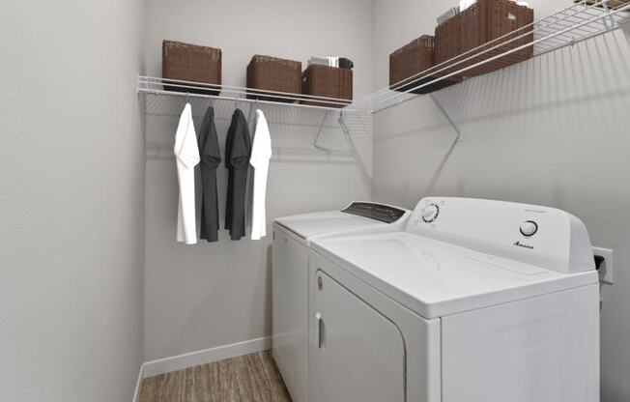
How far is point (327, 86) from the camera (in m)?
2.049
